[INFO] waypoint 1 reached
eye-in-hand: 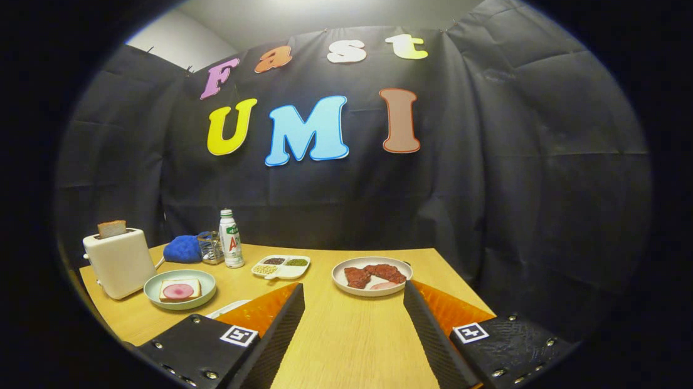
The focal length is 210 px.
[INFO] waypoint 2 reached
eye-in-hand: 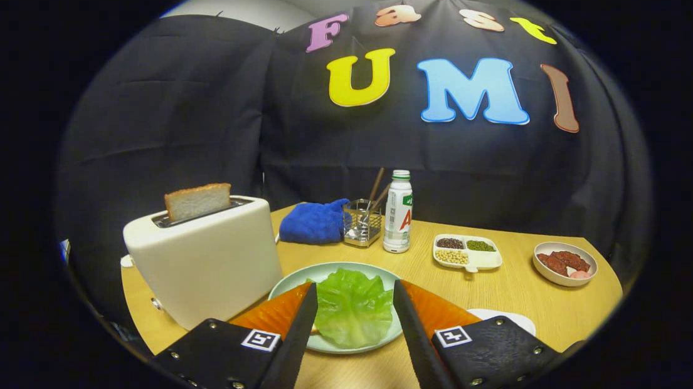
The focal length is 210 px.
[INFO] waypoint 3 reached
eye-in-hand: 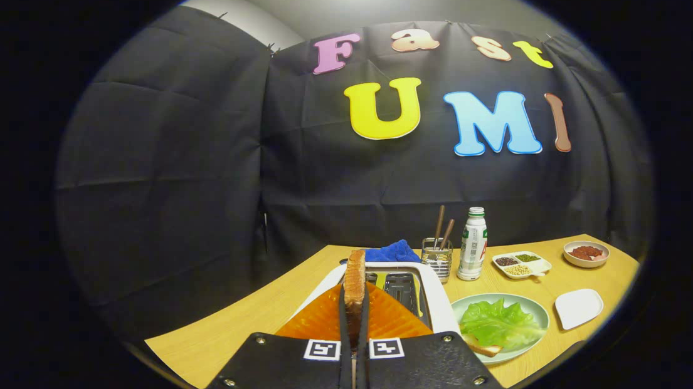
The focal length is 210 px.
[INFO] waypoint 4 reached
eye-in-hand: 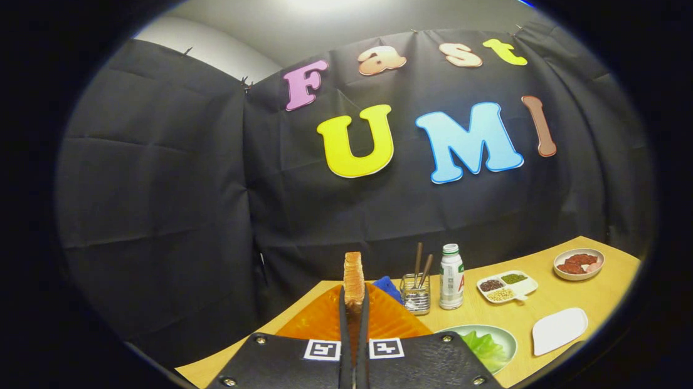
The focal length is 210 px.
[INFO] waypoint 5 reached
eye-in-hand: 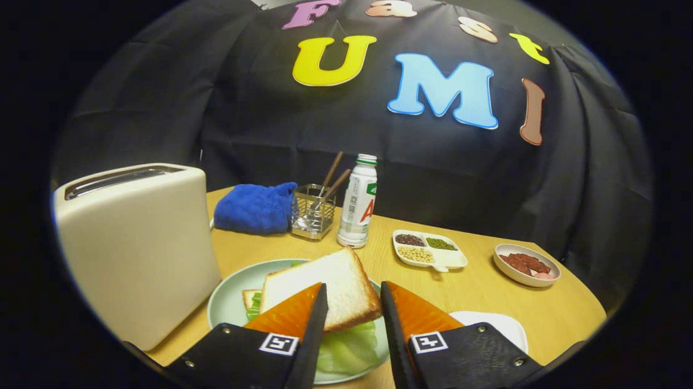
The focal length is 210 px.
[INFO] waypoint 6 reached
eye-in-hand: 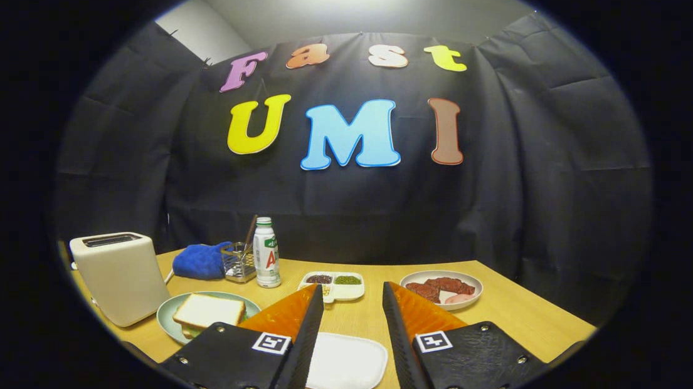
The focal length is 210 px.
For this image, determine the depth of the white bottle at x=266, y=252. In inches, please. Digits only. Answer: 17.7
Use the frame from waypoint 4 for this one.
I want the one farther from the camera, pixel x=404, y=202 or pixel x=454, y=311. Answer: pixel x=404, y=202
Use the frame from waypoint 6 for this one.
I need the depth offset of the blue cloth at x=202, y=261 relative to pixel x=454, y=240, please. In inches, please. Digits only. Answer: -10.2
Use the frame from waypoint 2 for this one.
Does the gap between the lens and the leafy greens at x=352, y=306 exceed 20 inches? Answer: No.
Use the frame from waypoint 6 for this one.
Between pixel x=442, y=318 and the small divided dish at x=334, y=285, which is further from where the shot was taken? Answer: small divided dish at x=334, y=285
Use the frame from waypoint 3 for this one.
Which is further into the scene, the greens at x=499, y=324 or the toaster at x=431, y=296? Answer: greens
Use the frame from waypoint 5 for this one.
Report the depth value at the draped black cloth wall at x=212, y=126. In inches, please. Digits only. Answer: 29.6
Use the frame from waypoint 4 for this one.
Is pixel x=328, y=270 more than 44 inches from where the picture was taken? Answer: No.
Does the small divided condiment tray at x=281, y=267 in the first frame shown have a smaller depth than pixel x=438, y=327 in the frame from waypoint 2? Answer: No.
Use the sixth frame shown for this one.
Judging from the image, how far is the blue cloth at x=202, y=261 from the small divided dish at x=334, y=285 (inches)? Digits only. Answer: 14.4
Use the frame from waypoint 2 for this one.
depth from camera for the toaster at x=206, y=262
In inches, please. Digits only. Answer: 7.2
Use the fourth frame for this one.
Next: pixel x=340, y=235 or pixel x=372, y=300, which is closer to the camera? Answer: pixel x=372, y=300
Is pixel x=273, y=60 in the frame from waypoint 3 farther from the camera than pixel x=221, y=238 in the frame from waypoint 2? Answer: Yes.
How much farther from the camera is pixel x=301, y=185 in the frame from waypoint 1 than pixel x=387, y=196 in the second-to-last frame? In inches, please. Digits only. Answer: 5.5
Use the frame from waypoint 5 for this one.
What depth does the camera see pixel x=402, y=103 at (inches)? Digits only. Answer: 22.6
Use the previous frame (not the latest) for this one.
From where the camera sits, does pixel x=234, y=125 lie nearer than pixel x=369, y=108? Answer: No.
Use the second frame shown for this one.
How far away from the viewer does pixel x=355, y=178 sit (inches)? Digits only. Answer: 30.3
